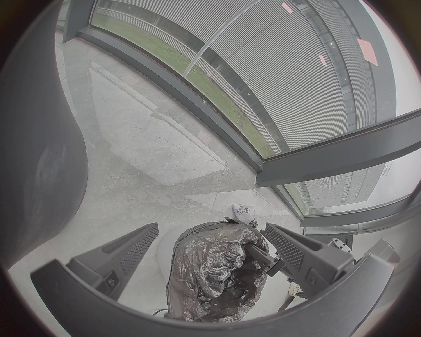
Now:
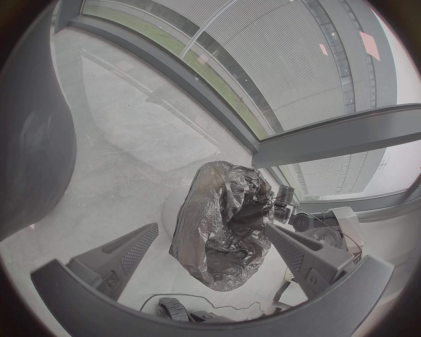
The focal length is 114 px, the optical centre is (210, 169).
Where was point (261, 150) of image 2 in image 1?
[266, 169]
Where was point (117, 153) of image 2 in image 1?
[129, 176]
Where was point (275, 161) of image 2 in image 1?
[280, 180]
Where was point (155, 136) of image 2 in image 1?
[165, 160]
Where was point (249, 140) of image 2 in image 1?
[253, 160]
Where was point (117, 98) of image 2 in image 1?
[128, 121]
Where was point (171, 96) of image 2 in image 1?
[180, 119]
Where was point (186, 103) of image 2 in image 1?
[195, 126]
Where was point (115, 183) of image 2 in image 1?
[127, 206]
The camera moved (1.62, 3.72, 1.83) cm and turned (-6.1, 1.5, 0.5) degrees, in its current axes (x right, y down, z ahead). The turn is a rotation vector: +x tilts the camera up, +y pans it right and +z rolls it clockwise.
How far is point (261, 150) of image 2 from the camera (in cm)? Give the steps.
Same point in image 1: (266, 169)
Lens distortion: small
With the camera's turn undone = (266, 169) rotated by (6.1, -1.5, -0.5) degrees = (263, 156)
Disparity in y = 156 - 150 = 6 px, too small to triangulate
Depth ≈ 62.4 cm
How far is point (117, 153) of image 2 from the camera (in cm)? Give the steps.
Same point in image 1: (129, 176)
Lens distortion: too large to triangulate
Depth ≈ 25.1 cm
